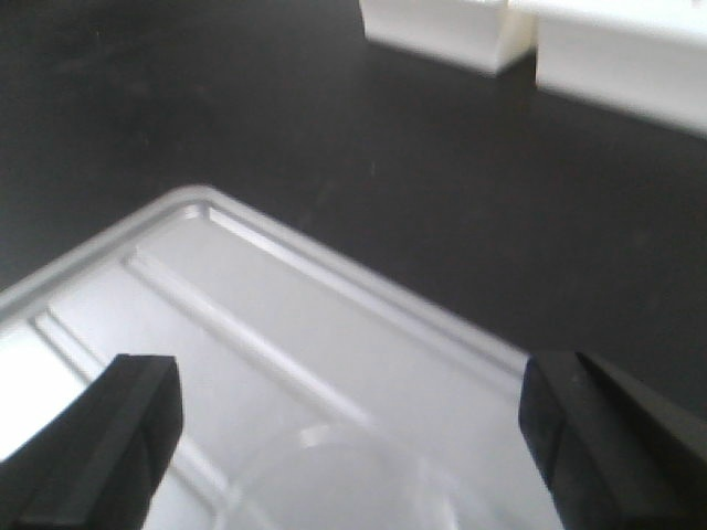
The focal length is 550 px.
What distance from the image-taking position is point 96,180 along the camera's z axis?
324mm

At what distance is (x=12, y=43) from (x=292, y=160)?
1.249 ft

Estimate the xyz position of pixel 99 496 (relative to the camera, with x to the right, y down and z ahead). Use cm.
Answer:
(-3.2, 3.2, 7.0)

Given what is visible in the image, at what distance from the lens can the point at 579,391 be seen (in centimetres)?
9.4

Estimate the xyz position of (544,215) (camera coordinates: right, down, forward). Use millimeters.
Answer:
(96, -16, 273)

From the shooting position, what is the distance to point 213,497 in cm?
17.0

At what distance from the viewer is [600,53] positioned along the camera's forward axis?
0.301 metres

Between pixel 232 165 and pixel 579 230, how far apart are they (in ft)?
0.646

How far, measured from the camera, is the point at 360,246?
262 mm

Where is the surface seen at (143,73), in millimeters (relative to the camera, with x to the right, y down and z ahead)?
(-171, -143, 448)

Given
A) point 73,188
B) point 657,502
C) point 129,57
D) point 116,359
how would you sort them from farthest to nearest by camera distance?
1. point 129,57
2. point 73,188
3. point 116,359
4. point 657,502

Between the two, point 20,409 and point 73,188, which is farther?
point 73,188

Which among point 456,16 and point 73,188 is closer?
point 73,188

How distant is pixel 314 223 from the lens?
27.8 centimetres

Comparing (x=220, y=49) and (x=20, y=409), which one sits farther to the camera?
(x=220, y=49)

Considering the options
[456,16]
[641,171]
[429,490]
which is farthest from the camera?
[456,16]

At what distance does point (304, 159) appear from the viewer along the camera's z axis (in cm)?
32.8

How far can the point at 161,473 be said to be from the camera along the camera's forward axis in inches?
3.82

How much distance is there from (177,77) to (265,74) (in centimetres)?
7.1

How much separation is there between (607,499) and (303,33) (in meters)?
0.491

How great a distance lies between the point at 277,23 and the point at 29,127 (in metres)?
0.247

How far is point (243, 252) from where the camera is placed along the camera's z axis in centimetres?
25.6

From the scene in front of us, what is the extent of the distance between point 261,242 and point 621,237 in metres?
0.170
